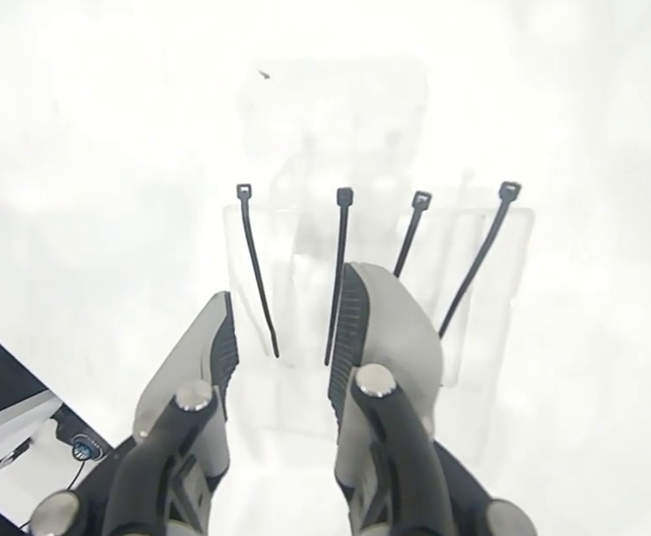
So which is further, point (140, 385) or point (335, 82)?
point (140, 385)
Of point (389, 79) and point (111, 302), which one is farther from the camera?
point (111, 302)
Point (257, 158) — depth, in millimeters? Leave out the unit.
162
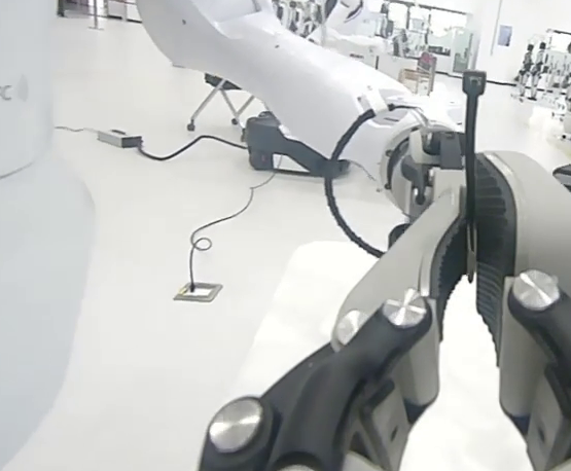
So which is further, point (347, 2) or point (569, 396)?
point (347, 2)
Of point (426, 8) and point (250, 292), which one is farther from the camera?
point (426, 8)
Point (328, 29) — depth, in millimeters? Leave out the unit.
2815
